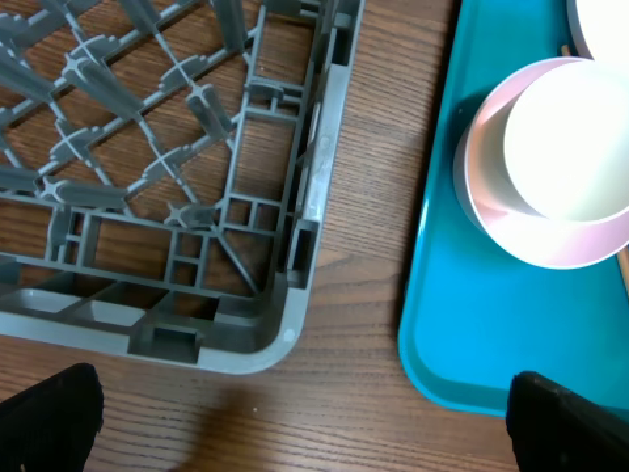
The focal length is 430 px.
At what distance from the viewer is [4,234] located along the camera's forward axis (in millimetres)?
264

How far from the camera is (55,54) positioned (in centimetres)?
26.2

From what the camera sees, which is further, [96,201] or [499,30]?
[499,30]

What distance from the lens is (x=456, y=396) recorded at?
11.24 inches

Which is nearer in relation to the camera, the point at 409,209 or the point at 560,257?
the point at 560,257

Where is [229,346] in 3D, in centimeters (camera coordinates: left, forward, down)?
(3.6, 18.2, 4.7)

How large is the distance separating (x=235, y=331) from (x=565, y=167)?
0.177 metres

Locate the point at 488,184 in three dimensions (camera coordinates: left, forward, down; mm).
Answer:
(-89, 221, -27)

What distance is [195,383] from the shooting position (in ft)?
0.913

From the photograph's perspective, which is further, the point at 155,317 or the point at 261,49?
the point at 261,49

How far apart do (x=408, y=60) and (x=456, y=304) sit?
0.166m

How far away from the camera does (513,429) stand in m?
0.095

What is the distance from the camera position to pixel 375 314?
288 millimetres

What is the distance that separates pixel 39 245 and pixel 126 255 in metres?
0.054

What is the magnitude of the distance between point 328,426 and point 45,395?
0.798 ft

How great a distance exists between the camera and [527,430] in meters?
0.088

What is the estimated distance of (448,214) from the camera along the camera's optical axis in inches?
11.30
